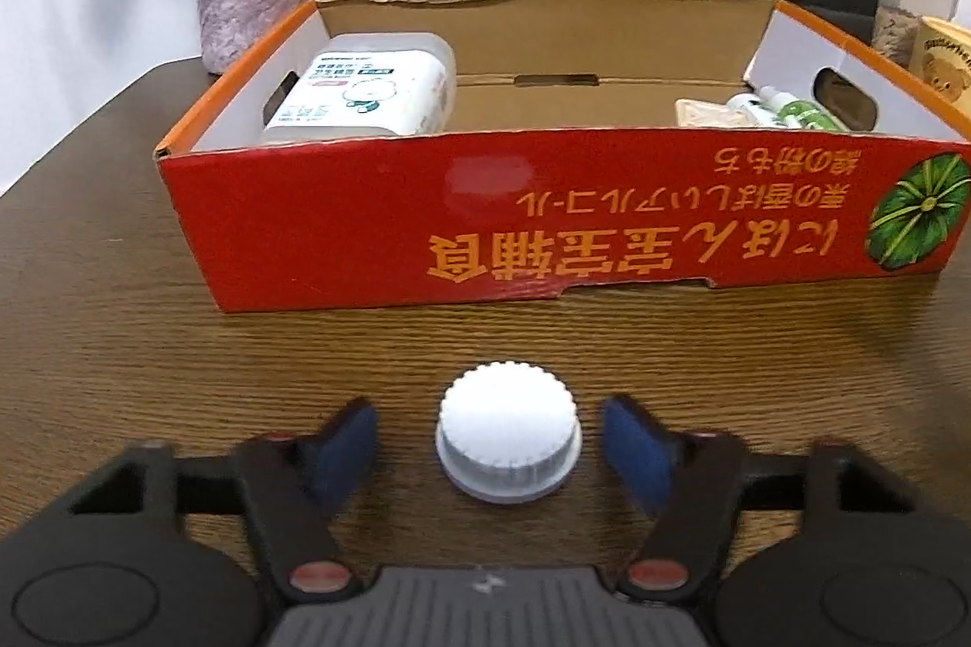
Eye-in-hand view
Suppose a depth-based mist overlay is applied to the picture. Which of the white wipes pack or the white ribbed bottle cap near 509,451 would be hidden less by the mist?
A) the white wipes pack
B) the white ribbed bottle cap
B) the white ribbed bottle cap
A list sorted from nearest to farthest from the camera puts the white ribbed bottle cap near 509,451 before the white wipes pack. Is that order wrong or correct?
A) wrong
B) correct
B) correct
